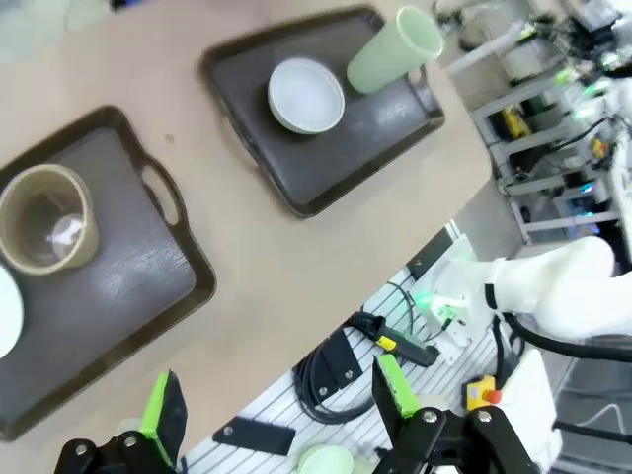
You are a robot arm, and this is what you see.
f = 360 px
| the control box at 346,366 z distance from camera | 67.2 centimetres |
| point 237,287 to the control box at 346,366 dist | 32.1 centimetres |
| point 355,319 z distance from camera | 68.6 centimetres |
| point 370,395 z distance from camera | 70.9 centimetres |
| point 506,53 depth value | 243.0 centimetres |
